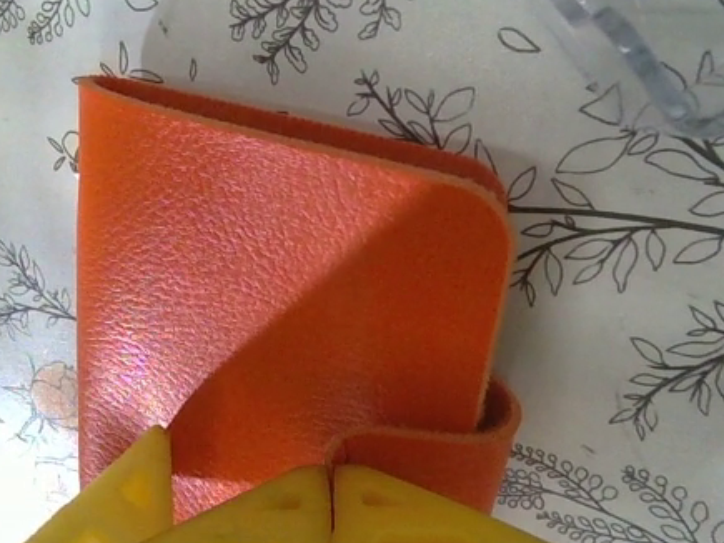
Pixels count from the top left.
> So how far away from us is pixel (578, 430) in this picture?
9.9 cm
> Estimate depth: pixel (719, 132).
8.0 cm
> depth from camera for pixel (528, 267)
9.4 cm
> What's the depth of the orange card holder @ (285, 285) in this frame?
9.2 cm
> Estimate depth: pixel (571, 257).
9.1 cm
> From this vantage point, how far off is pixel (415, 270)?
8.4 cm
> What's the depth to pixel (368, 122)?
9.6 cm
> Pixel (192, 234) is how far from the camera?
9.5 cm
